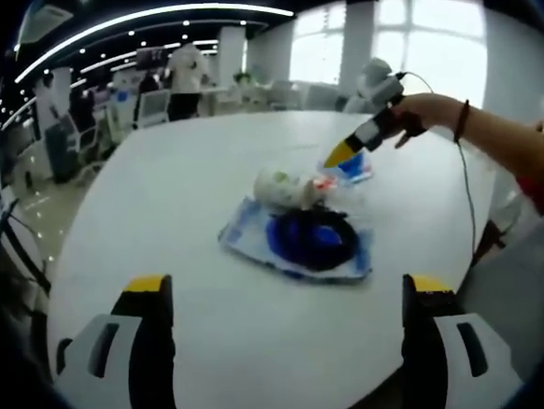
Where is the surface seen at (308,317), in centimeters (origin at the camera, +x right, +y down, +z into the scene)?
(3.8, 12.6, 19.4)

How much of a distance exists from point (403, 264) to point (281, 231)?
19.7cm

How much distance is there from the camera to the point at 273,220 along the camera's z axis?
12.21 inches

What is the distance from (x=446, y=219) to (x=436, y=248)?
13.2 centimetres

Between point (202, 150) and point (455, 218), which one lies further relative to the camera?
point (202, 150)

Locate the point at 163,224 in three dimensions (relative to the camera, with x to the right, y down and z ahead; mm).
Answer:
(-185, 36, 302)

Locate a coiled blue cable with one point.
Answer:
[311, 240]

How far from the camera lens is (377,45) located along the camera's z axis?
181.5 cm

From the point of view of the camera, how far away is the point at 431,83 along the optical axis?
4.630 ft

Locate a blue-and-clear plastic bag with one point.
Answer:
(250, 226)

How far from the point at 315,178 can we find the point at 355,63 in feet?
10.17

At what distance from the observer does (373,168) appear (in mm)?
515

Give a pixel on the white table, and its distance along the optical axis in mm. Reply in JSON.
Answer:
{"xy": [166, 189], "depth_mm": 388}

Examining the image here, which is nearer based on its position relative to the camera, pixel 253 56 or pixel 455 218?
pixel 455 218

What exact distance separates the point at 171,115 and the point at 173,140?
2.02 metres

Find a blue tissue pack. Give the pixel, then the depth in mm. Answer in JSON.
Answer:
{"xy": [355, 167], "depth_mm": 474}

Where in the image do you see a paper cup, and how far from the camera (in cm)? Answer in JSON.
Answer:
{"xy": [278, 182], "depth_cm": 30.8}

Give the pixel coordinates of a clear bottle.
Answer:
[327, 188]

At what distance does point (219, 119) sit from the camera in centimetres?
93.4

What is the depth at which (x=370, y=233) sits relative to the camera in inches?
11.76

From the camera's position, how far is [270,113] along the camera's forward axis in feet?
3.53

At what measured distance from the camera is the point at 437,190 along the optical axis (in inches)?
16.98

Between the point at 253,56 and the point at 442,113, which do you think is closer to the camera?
the point at 442,113
